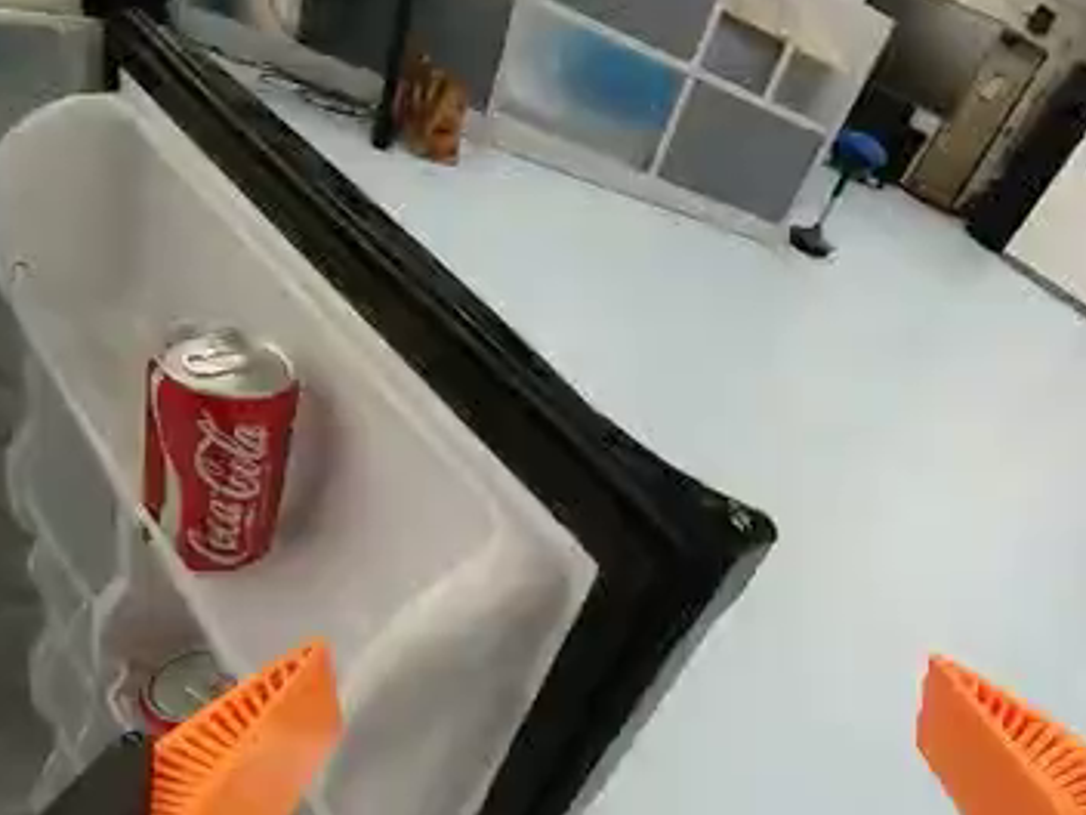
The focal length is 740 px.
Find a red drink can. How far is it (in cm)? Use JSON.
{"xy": [220, 390], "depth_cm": 28.4}
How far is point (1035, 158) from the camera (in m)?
7.739
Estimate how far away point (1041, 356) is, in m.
4.700
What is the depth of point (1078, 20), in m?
7.460
